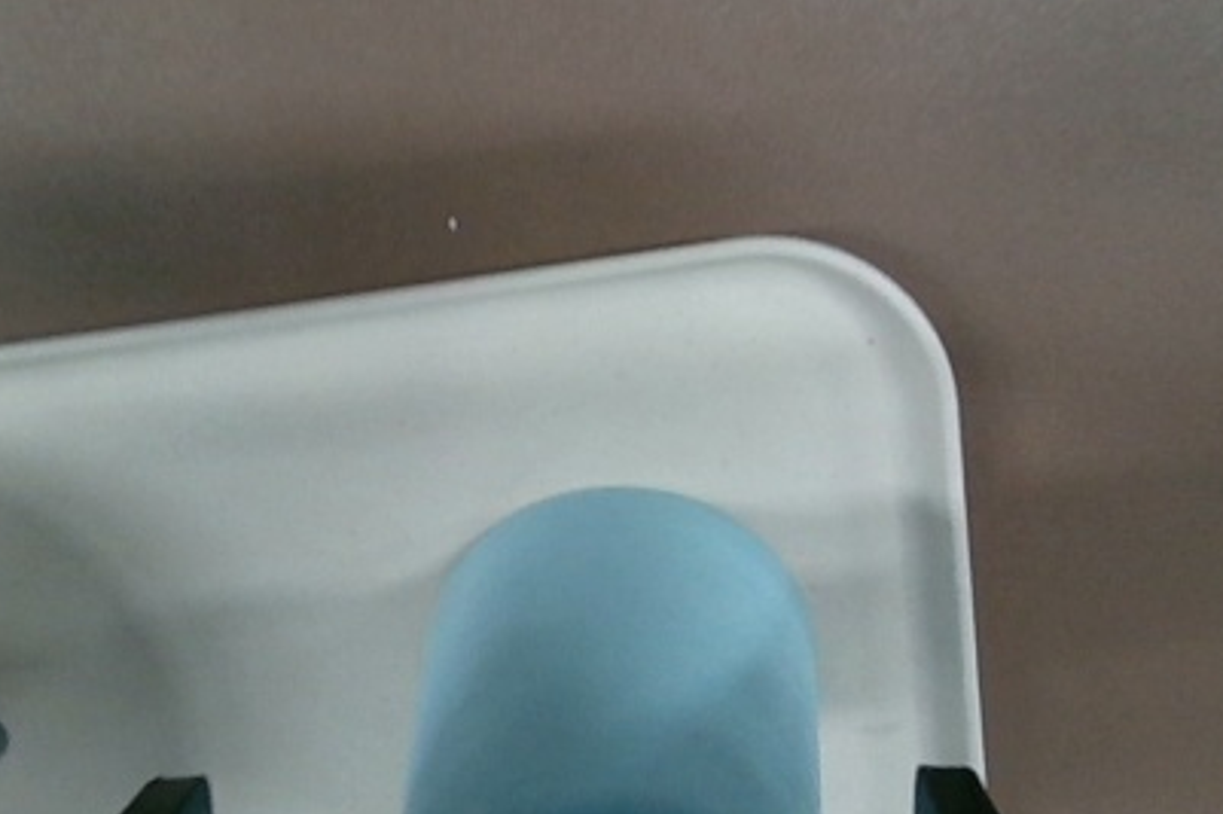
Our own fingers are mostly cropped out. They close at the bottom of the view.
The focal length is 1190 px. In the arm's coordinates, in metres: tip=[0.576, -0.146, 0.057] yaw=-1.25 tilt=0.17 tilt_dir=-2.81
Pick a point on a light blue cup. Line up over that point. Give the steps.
Light blue cup: pixel (611, 806)
Where the gripper would land: (569, 792)
Error right in the picture ≈ 0.007 m
Error up in the picture ≈ 0.010 m
Picture right, in the arm's axes = (cos(yaw), sin(yaw)) = (cos(-1.25), sin(-1.25)) = (0.315, -0.949)
Picture up, in the arm's axes = (-sin(yaw), cos(yaw)) = (0.949, 0.315)
Move = error right × picture right + error up × picture up = 0.007 × (0.315, -0.949) + 0.010 × (0.949, 0.315) = (0.012, -0.003) m
Goal = tip + move = (0.576, -0.146) + (0.012, -0.003) = (0.588, -0.149) m
Distance to move = √(0.012² + (-0.003)²) = 0.012 m
Already lined up (within 0.02 m)? 0.012 < 0.02, so yes
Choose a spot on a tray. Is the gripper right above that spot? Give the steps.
Tray: pixel (169, 544)
Where the gripper would land: (569, 792)
Error right in the picture ≈ -0.078 m
Error up in the picture ≈ 0.011 m
Picture right, in the arm's axes = (cos(yaw), sin(yaw)) = (cos(-1.25), sin(-1.25)) = (0.315, -0.949)
Picture up, in the arm's axes = (-sin(yaw), cos(yaw)) = (0.949, 0.315)
Move = error right × picture right + error up × picture up = -0.078 × (0.315, -0.949) + 0.011 × (0.949, 0.315) = (-0.014, 0.077) m
Goal = tip + move = (0.576, -0.146) + (-0.014, 0.077) = (0.562, -0.069) m
Distance to move = √((-0.014)² + 0.077²) = 0.078 m
Lined up (within 0.02 m)? 0.078 ≥ 0.02, so no
